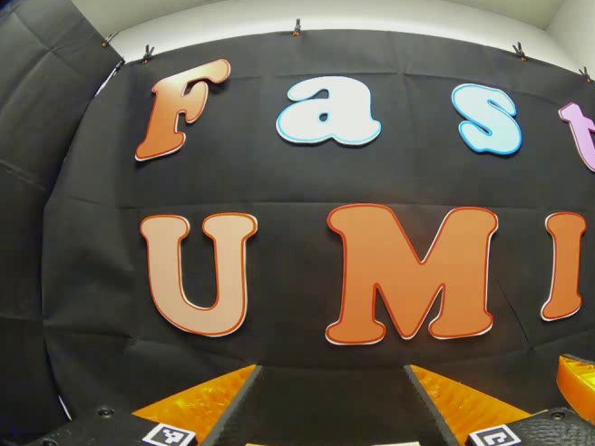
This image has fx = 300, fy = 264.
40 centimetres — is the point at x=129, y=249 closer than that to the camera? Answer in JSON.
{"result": false}
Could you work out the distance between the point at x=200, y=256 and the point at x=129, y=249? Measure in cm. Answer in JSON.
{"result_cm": 24}
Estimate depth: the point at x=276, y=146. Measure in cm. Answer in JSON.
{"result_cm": 66}
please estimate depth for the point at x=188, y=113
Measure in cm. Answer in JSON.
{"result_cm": 73}
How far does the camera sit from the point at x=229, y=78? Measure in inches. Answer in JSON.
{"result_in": 29}
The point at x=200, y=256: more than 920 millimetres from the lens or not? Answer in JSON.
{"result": false}
